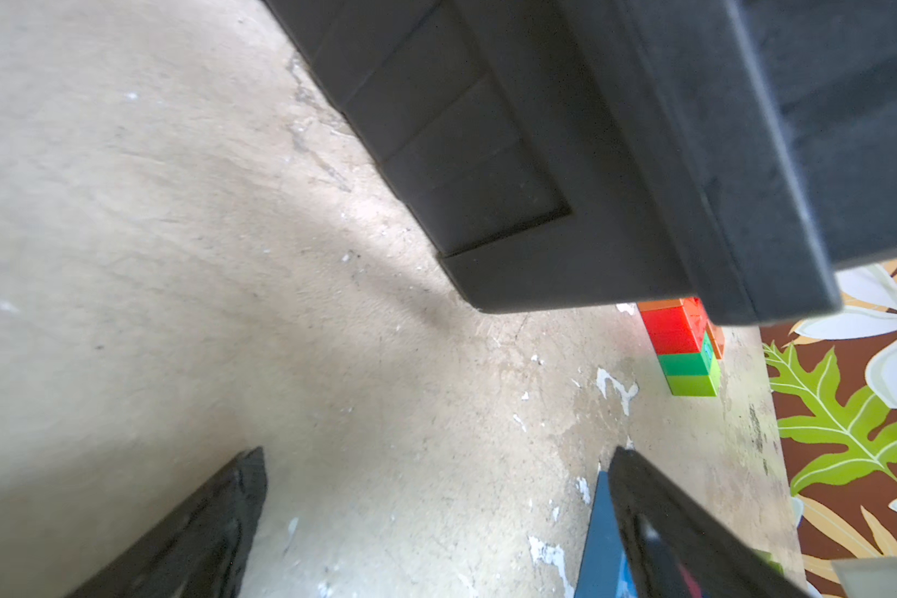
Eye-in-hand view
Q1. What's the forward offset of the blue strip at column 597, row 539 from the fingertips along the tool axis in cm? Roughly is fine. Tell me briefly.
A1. About 4cm, forward only.

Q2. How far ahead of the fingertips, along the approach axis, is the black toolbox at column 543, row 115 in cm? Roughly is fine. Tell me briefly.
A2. Roughly 4cm.

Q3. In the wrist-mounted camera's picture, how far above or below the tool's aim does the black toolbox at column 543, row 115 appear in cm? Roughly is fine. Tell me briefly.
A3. Around 8cm up, I think.

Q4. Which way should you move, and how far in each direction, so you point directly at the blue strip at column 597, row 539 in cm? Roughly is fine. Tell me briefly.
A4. Shift it 8cm to the right and 11cm down.

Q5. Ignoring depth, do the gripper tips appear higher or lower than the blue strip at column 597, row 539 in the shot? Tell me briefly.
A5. In the shot, the gripper tips appear higher than the blue strip at column 597, row 539.

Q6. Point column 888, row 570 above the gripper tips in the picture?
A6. No.

